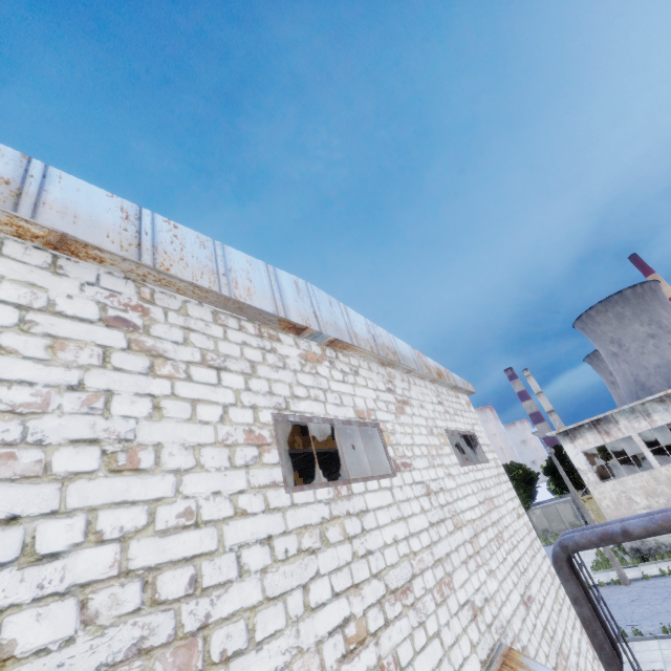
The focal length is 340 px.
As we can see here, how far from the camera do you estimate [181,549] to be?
115 inches

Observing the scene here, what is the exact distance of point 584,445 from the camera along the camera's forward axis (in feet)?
92.3

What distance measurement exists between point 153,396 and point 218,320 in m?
1.57

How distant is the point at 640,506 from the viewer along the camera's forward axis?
25.3 meters

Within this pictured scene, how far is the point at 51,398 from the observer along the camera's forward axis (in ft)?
9.06

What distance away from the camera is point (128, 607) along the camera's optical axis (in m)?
2.46

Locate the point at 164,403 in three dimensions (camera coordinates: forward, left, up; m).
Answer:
(3.49, 1.78, -0.70)

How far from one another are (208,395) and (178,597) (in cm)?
189

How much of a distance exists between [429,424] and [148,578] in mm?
7294

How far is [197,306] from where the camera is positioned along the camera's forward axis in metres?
4.56

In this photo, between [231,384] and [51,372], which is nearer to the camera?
[51,372]

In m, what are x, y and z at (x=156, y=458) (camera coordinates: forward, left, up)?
(3.15, 1.68, -1.16)

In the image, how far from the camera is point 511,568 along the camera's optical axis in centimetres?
803

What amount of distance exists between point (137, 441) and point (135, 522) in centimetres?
68

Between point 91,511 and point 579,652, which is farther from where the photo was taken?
point 579,652

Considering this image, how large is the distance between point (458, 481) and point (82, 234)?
8786mm

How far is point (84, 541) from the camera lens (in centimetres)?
246

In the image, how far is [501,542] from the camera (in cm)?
841

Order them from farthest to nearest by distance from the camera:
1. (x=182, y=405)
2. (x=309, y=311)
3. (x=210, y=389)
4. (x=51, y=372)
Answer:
(x=309, y=311) > (x=210, y=389) > (x=182, y=405) > (x=51, y=372)

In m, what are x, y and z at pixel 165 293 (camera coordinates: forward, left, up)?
(4.25, 2.16, 0.54)

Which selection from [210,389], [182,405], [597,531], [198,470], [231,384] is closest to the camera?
[198,470]

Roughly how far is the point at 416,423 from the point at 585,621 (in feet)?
36.3

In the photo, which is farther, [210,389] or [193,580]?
[210,389]
